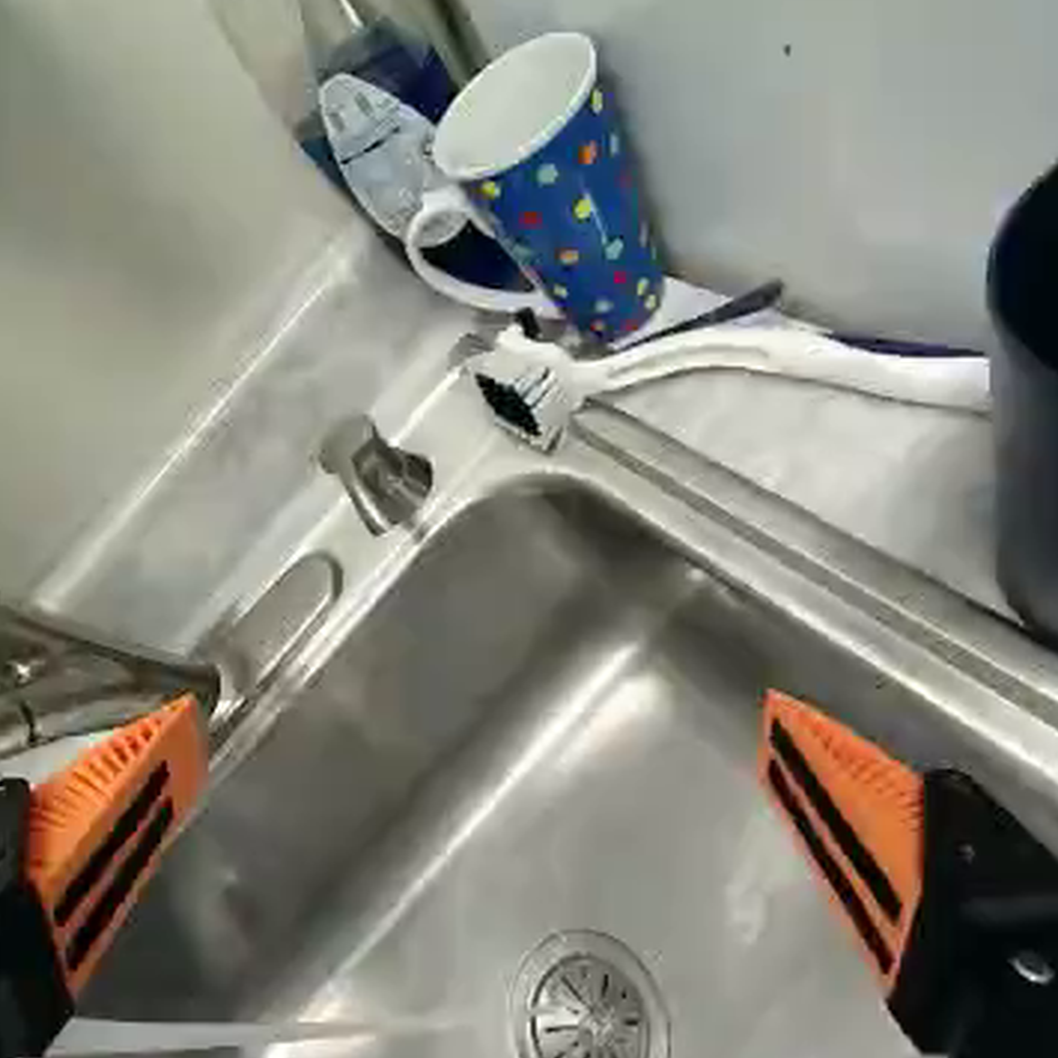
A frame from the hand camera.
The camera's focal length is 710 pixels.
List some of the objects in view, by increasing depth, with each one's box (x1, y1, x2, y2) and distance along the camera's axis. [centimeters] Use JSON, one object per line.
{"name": "blue polka dot mug", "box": [405, 33, 665, 340], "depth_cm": 32.0}
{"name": "white dish brush", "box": [465, 322, 989, 450], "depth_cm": 39.0}
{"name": "metal faucet", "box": [319, 414, 432, 536], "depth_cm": 45.4}

